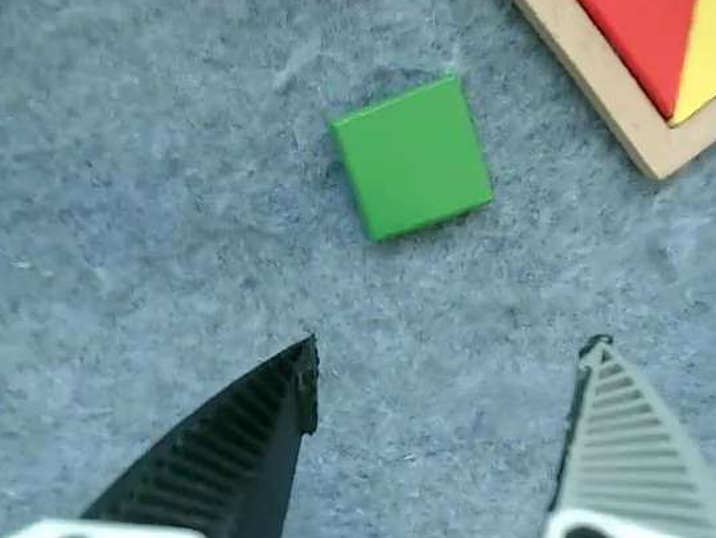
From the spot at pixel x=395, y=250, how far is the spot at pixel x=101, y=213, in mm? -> 88 millimetres
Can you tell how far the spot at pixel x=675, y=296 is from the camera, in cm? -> 17.4 centimetres
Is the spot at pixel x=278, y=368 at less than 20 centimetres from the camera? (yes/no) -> yes
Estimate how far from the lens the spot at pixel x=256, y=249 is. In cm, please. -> 17.6 centimetres
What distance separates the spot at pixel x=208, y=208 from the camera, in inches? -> 6.8 inches
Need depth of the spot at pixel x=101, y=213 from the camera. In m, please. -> 0.175 metres
